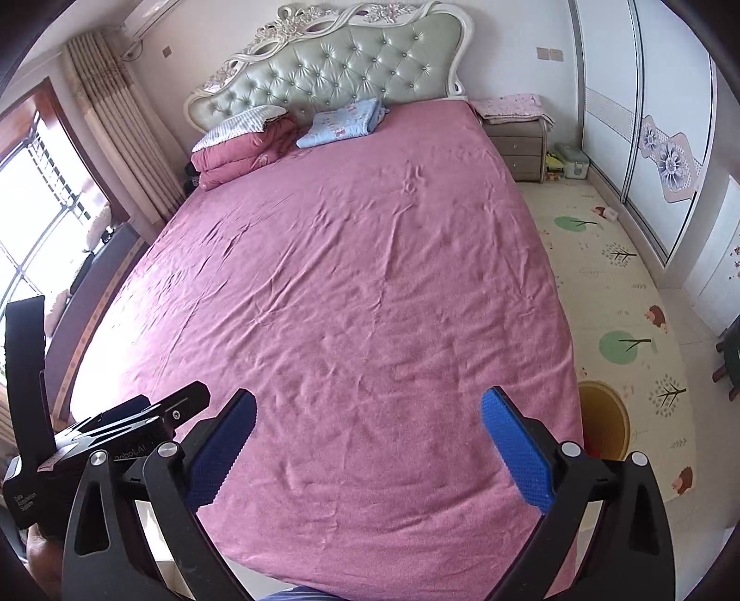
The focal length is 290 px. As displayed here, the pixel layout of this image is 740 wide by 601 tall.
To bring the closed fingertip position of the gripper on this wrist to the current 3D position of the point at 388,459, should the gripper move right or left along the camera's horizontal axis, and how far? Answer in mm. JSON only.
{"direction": "right", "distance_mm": 30}

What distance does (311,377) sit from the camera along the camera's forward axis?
53.2cm

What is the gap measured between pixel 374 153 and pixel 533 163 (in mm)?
1097

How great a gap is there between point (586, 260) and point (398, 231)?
105.3cm

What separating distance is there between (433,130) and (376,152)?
316mm

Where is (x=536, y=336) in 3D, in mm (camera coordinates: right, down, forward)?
(309, 47, 454)

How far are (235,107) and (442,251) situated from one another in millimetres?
2002

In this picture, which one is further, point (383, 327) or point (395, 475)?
point (383, 327)

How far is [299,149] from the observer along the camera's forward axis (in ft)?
4.748

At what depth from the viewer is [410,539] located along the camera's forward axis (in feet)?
1.003

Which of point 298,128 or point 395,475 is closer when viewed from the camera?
point 395,475

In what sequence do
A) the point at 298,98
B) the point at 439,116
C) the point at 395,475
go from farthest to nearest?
the point at 298,98 → the point at 439,116 → the point at 395,475

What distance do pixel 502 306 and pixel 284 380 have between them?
0.455 m

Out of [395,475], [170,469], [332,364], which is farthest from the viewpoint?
[332,364]

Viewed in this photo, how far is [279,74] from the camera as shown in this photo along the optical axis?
134.0cm

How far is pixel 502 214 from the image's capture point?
0.655 meters

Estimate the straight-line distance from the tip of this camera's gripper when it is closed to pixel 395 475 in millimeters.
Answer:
332

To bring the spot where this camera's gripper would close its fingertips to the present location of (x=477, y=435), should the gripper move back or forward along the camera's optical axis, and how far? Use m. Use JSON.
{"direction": "forward", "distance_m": 0.255}

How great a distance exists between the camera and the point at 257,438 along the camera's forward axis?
0.481 meters

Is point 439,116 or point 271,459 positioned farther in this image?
point 439,116

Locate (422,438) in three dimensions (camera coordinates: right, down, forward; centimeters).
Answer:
(8.4, 19.9, 40.5)

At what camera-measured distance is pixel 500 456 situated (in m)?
0.356

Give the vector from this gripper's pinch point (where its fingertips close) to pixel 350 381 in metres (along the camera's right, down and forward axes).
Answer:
(-0.033, 0.091, 0.374)

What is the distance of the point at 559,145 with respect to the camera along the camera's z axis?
4.787 ft

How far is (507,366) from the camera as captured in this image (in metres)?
0.437

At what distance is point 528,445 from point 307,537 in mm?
440

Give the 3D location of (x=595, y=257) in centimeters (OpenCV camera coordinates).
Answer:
(114.0, -26.9, 107.0)
